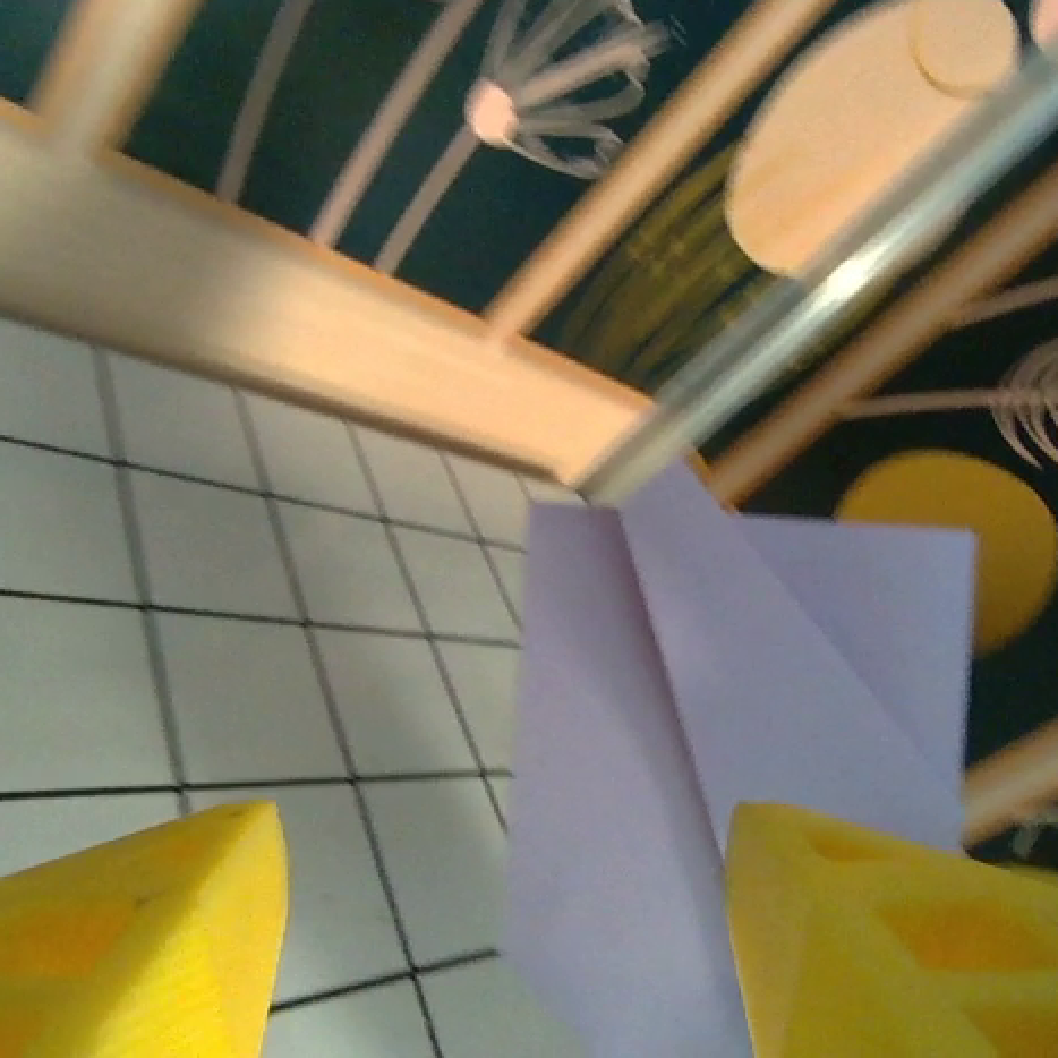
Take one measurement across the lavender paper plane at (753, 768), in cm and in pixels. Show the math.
True size ≈ 9.3 cm
Opposite edges: (516, 757), (960, 779)
Apparent size = √((960 − 516)² + (779 − 757)²) = 445 px
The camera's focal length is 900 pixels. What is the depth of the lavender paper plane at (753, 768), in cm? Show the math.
Depth = focal length × true size ÷ apparent size = 900 × 9.3 ÷ 445 = 18.8 cm
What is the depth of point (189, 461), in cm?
55.3
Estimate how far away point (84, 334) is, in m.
0.58
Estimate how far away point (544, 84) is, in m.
0.58
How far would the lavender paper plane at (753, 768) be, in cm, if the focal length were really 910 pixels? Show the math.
Depth = focal length × true size ÷ apparent size = 910 × 9.3 ÷ 445 = 19.0 cm
